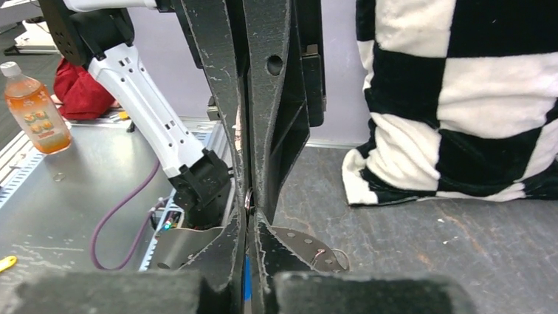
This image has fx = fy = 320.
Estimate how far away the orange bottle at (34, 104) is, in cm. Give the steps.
True size ≈ 7.9 cm
Endpoints: (14, 116), (49, 97)
Size in pixels = √((49 − 14)² + (116 − 97)²) = 40 px
Depth = focal length × true size / size in pixels = 320 × 7.9 / 40 = 63.2 cm
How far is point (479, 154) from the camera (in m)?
0.515
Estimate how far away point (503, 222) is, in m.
0.564
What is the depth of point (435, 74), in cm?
45.8
